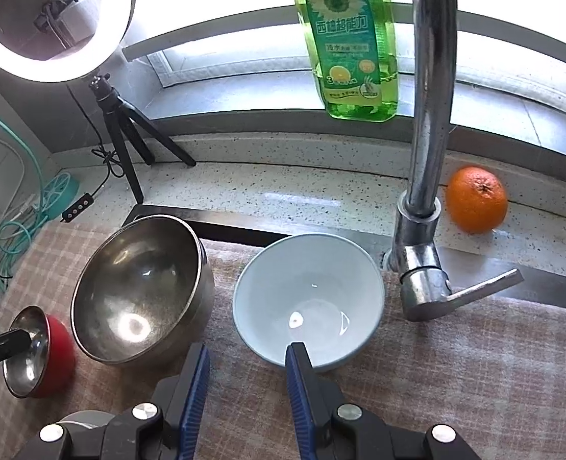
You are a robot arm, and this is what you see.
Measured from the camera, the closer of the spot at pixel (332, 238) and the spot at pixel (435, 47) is the spot at pixel (435, 47).
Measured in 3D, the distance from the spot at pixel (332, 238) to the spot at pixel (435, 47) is 16.3 centimeters.
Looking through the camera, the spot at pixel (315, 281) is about 24.9 centimeters away.
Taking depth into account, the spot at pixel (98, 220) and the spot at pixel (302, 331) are 42.3 centimeters apart.
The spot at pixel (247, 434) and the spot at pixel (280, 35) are 49.0 centimeters apart.
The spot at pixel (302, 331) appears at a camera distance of 23.4 centimeters.
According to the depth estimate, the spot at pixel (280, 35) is 40.3 centimeters from the camera.
